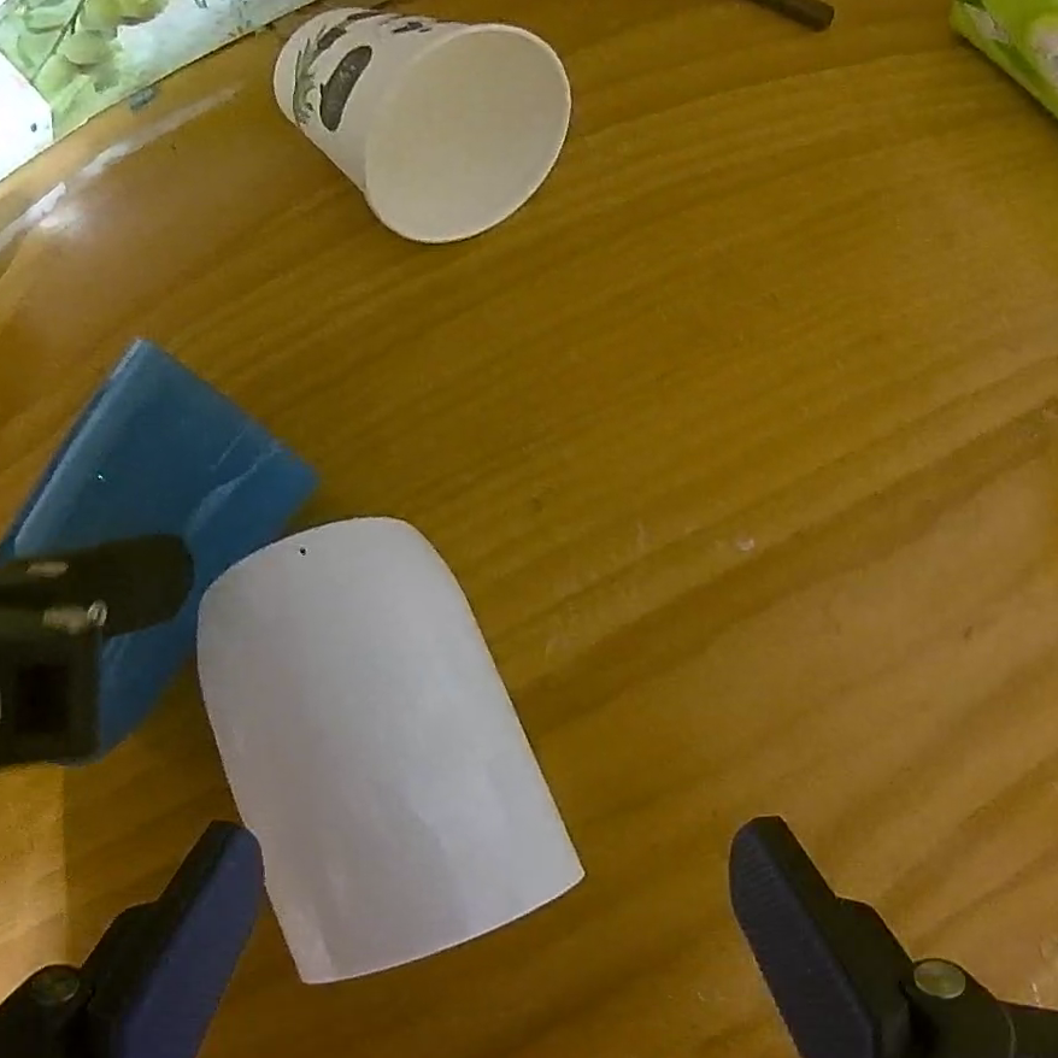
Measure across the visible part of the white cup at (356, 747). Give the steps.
True size ≈ 6.2 cm
Edge pixels: (235, 797), (504, 687)
Apparent size = √((504 - 235)² + (797 - 687)²) = 291 px
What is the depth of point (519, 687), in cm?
18.8
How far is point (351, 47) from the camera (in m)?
0.162
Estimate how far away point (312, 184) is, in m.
0.226
